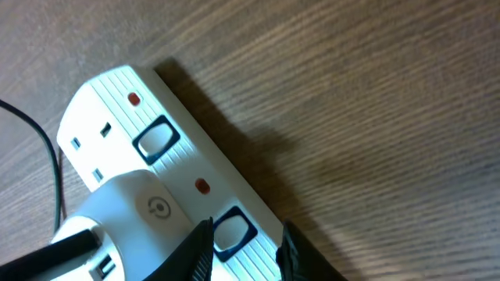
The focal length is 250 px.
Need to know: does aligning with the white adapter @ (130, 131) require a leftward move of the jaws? Yes.
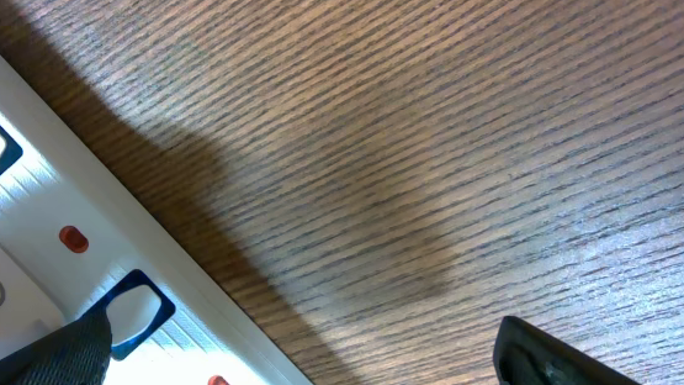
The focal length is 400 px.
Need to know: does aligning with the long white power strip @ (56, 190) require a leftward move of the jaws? Yes.
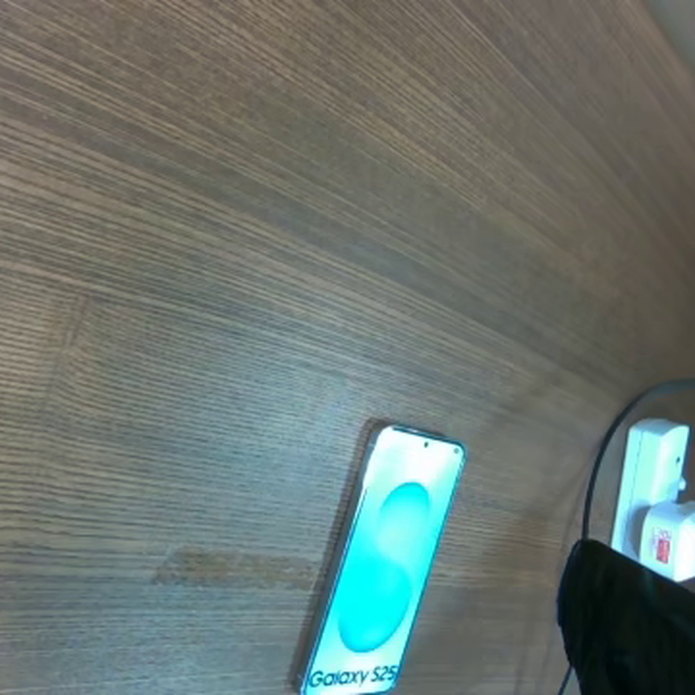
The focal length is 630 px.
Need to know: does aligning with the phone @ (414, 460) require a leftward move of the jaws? No.
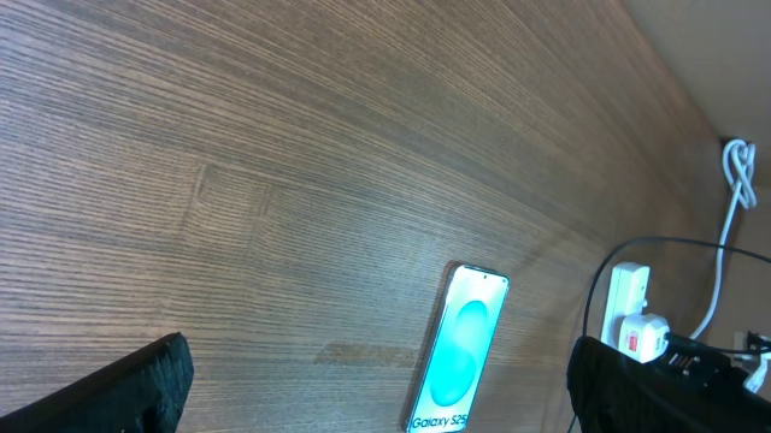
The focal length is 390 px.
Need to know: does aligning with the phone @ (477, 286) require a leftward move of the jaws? No.
